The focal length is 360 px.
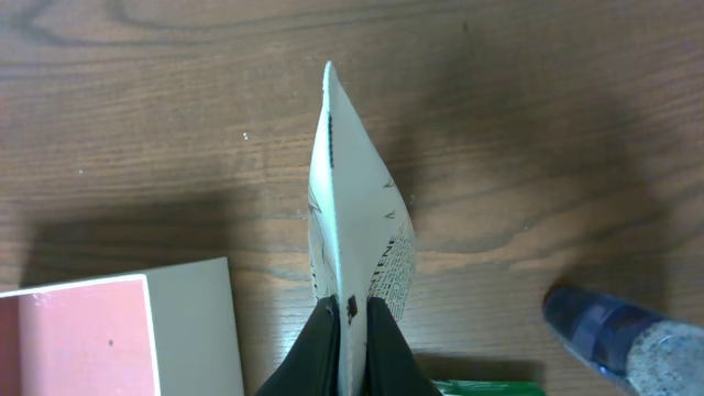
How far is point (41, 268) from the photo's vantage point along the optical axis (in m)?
0.294

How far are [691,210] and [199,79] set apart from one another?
362 millimetres

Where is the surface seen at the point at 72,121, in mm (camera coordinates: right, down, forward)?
(-235, -64, 300)

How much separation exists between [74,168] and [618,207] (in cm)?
41.6

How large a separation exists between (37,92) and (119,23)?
9.4 centimetres

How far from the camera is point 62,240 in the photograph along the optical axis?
0.293 m

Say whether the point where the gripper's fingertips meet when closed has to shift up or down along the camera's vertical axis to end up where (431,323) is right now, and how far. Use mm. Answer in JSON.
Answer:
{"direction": "down", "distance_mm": 54}

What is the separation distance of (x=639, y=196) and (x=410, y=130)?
15.8cm

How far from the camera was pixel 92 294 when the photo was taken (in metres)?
0.285

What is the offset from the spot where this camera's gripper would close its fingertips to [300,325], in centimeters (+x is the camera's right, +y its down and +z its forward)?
(-3.5, 5.9, 16.5)

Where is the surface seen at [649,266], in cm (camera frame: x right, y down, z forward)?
(19.6, 4.6, 23.0)

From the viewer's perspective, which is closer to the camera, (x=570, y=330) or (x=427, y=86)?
(x=570, y=330)

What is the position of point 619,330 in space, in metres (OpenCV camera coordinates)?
(0.122, 0.060, 0.159)

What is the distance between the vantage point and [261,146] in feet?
0.901

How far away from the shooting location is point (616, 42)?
0.799 ft

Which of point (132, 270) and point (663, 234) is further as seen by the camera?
point (132, 270)

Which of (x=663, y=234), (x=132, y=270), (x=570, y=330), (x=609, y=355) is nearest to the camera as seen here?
(x=609, y=355)

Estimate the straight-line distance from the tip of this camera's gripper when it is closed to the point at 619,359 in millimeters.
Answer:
135

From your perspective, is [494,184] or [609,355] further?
[494,184]

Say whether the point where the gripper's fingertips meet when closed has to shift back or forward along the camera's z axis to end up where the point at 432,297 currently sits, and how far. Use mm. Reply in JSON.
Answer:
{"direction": "forward", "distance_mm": 154}

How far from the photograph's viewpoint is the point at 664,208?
0.232 meters

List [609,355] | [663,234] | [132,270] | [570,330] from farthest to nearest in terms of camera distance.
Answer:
[132,270], [663,234], [570,330], [609,355]

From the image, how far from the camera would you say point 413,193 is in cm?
25.6

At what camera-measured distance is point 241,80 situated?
28.1cm

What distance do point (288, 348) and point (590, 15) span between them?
0.319 m

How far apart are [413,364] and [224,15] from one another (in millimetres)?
306

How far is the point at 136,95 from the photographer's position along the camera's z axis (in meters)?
0.293
